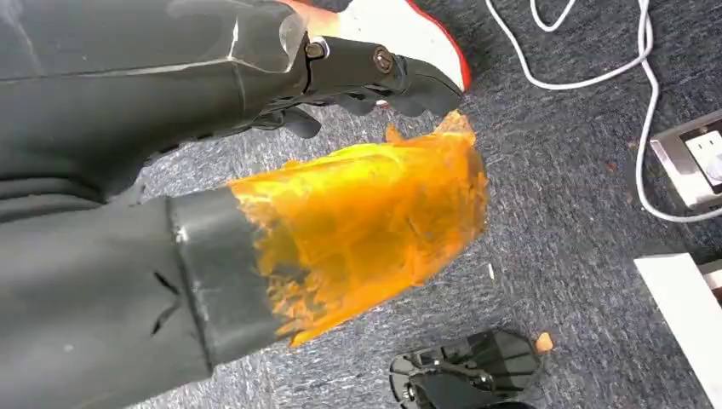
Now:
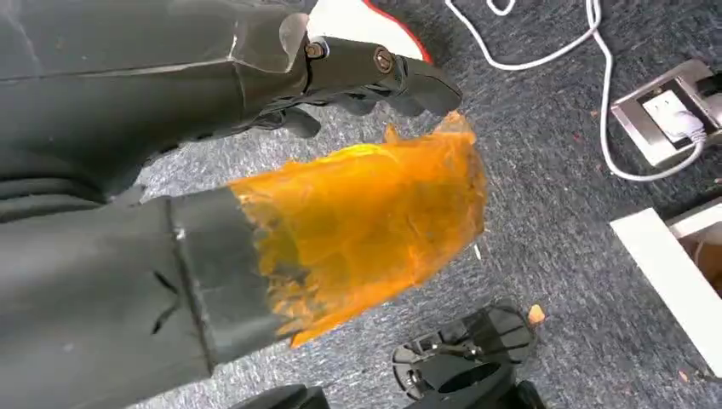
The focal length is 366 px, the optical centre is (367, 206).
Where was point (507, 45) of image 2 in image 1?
[549, 63]
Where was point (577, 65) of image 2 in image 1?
[620, 92]
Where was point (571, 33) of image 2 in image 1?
[618, 59]
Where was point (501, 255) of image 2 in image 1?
[515, 277]
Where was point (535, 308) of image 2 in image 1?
[543, 336]
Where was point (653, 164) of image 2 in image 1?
[688, 205]
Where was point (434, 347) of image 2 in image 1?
[436, 363]
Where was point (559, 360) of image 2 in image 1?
[562, 393]
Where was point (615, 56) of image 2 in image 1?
[662, 88]
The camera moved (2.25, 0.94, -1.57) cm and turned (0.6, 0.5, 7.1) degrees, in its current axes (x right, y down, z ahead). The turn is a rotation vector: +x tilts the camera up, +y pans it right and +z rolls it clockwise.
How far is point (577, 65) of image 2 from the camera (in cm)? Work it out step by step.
In image 1: (620, 92)
Lens distortion: small
With the camera's turn undone = (620, 92) rotated by (-0.6, -0.5, -7.1) degrees = (599, 67)
Disparity in x = 599 − 577 = 22 px
Pixels from centre = 599 − 367 = 232 px
Depth = (focal length × move right − pixels from centre × move ahead) / disparity = (366 × 2.25 − 232 × (-1.57)) / 22 = (823.5 − (-364.24)) / 22 = 1187.74 / 22 = 54.0 cm
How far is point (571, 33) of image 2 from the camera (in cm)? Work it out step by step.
In image 1: (618, 59)
Lens distortion: small
With the camera's turn undone = (618, 59) rotated by (-0.6, -0.5, -7.1) degrees = (593, 35)
Disparity in x = 593 − 571 = 22 px
Pixels from centre = 593 − 367 = 226 px
Depth = (focal length × move right − pixels from centre × move ahead) / disparity = (366 × 2.25 − 226 × (-1.57)) / 22 = (823.5 − (-354.82)) / 22 = 1178.32 / 22 = 53.6 cm
